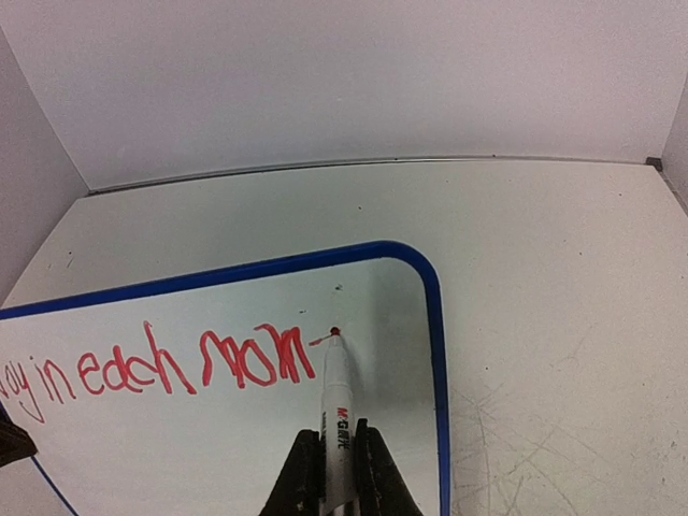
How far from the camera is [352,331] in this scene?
144 mm

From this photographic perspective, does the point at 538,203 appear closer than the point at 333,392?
No

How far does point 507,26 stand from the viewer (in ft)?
1.223

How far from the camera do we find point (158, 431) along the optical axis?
167mm

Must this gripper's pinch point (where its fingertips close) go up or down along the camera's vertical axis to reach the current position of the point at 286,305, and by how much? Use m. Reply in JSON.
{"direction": "up", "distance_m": 0.034}

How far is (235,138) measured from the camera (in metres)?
0.583

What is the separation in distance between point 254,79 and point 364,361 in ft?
1.589

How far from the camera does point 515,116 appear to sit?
0.465 meters

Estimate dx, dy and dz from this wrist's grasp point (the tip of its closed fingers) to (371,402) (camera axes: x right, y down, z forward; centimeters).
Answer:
(1.3, 1.0, 5.9)

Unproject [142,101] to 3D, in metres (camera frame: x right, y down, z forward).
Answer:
(-0.337, -0.276, 0.545)

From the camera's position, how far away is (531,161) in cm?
46.5

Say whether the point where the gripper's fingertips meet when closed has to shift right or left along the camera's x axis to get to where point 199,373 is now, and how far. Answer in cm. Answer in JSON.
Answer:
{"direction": "left", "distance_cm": 6.4}

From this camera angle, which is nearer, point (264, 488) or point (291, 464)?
point (291, 464)

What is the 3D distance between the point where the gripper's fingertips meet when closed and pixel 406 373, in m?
0.060

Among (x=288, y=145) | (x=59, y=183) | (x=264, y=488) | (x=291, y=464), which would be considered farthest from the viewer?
(x=59, y=183)

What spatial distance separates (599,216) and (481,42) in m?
0.267

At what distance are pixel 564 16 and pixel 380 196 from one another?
1.156 feet

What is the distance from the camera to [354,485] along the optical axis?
75mm

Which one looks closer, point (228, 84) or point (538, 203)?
point (538, 203)

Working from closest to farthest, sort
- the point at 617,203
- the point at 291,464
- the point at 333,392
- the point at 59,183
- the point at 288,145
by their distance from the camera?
1. the point at 291,464
2. the point at 333,392
3. the point at 617,203
4. the point at 288,145
5. the point at 59,183

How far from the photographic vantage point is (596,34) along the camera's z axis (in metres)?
0.341

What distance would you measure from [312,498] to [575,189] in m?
0.492

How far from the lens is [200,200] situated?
55.2 centimetres

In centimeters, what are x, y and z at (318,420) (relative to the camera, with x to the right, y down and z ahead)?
(-0.8, 7.2, 15.7)

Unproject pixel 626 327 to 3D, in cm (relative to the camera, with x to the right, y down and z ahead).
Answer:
(27.9, 6.5, 27.8)

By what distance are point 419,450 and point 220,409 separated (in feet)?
0.316

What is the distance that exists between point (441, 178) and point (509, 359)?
10.38 inches
